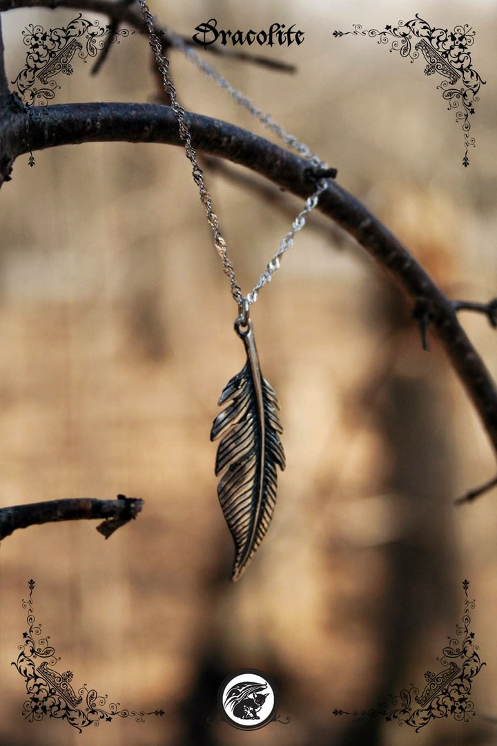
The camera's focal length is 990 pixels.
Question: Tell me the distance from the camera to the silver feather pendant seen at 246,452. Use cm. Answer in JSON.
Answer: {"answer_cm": 15.2}

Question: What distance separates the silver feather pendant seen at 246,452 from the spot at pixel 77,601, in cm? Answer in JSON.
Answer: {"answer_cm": 8.0}

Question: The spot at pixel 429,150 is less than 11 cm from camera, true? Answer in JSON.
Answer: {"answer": false}

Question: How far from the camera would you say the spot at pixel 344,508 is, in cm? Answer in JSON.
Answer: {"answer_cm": 21.8}

